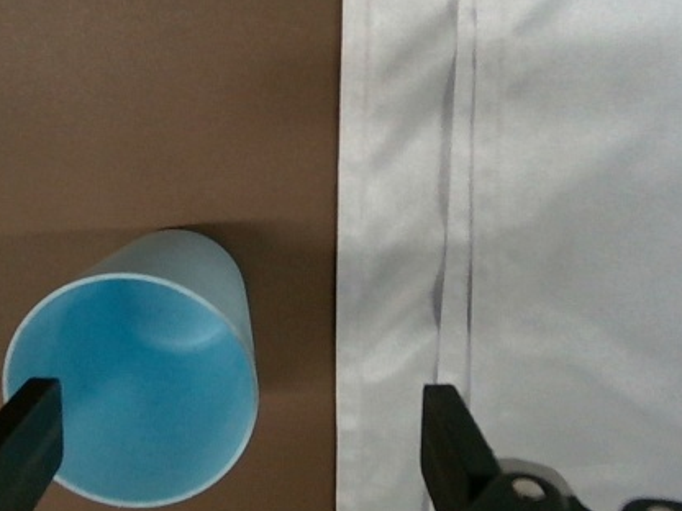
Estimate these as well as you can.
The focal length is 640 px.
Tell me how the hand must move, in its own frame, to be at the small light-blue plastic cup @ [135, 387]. 1.9 inches left; 1.1 inches down; 3.3 inches forward.
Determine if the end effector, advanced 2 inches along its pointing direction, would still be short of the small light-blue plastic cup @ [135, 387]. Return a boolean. True
